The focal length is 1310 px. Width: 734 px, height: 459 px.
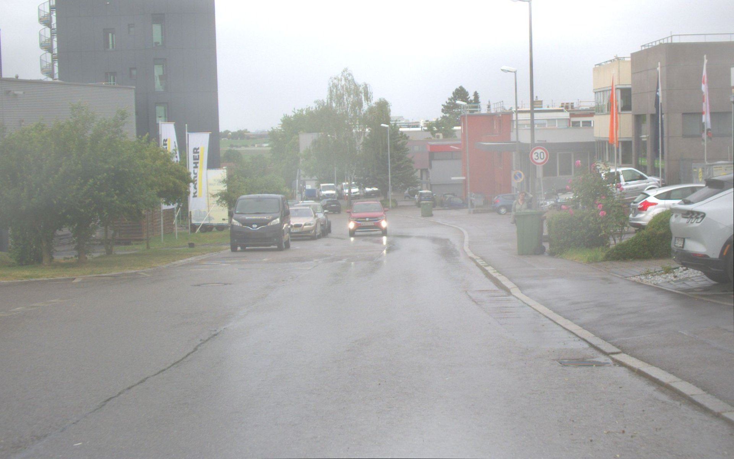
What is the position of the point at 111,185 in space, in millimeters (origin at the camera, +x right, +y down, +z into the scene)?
(-5945, -910, 30730)

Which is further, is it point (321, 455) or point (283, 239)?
point (283, 239)

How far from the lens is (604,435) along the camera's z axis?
8.37 meters

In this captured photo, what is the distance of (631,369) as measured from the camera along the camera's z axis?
1164 centimetres

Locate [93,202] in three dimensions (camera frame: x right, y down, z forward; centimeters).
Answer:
(-632, -51, 3060)

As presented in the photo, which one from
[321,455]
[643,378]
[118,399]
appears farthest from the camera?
[643,378]

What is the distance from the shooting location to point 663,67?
6996cm

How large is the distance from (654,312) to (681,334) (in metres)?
2.55

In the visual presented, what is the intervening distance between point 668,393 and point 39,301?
511 inches

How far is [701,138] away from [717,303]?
5253 cm

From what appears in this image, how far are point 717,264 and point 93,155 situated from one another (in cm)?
1794

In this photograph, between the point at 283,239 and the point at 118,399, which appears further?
the point at 283,239

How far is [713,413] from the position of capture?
903 centimetres

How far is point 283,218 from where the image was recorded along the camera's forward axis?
4152 centimetres

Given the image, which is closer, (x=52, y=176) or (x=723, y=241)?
(x=723, y=241)

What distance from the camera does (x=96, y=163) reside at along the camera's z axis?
30.7 m

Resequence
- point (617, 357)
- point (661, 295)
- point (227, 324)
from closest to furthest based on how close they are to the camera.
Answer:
point (617, 357) < point (227, 324) < point (661, 295)

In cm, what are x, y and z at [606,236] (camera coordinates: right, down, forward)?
(566, 28, 3069)

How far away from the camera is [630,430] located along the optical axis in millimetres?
8537

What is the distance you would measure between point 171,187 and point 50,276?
972 centimetres

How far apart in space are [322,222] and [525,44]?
17166 mm

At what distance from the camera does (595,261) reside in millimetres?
26111

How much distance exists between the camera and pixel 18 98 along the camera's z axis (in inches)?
2233
